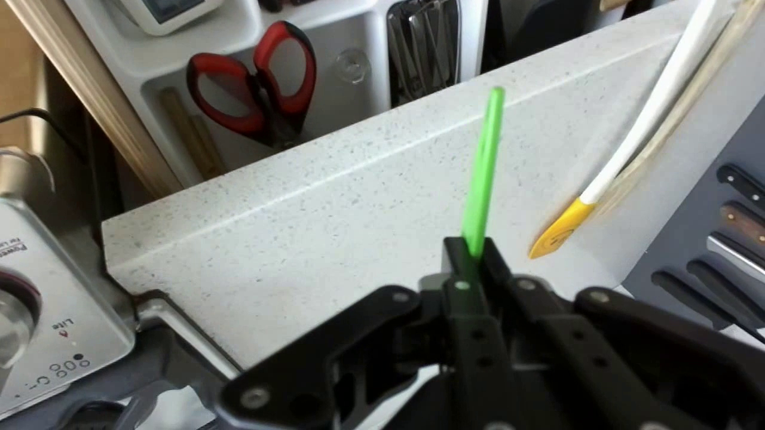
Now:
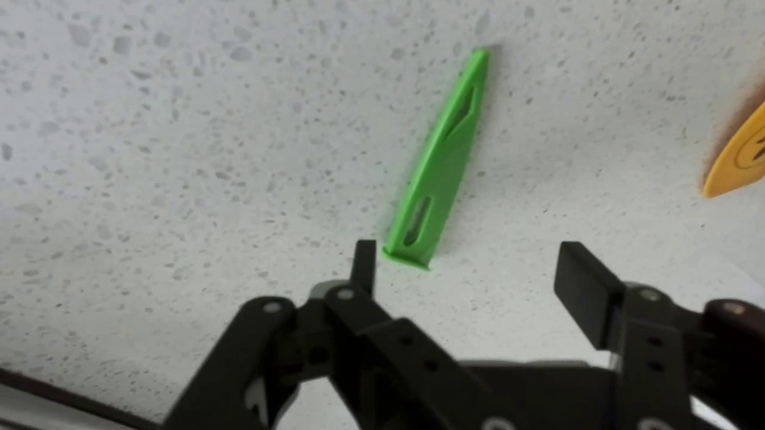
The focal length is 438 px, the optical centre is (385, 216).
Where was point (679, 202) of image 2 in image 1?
[513, 263]
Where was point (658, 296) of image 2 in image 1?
on the gripper
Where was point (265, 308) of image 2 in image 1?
on the gripper
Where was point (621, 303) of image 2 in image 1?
on the gripper
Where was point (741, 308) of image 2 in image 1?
on the gripper
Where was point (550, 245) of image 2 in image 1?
hidden
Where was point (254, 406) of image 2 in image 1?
on the gripper
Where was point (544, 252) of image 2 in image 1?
hidden
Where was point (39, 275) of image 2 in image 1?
[258, 306]
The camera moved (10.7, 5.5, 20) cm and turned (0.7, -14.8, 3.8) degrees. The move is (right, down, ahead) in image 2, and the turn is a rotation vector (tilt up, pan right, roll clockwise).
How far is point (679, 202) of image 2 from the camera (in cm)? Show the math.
Match in image 1: (513, 263)
Lens distortion: small
With the camera's turn undone = (513, 263) rotated by (-0.7, 14.8, -3.8) degrees = (653, 261)
Shift in y = 261 - 202 = 59 px
Pixels from centre = 261 - 216 = 45 px
Depth = (focal length · move down - pixels from centre · move ahead) / shift = (438 · 5.5 - 45 · 20) / 59 = (2409 - 900) / 59 = 1509 / 59 = 25.6 cm
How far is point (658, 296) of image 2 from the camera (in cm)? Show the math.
Match in image 1: it moves with the camera, so can't triangulate
Depth by eye ≈ 12.1 cm
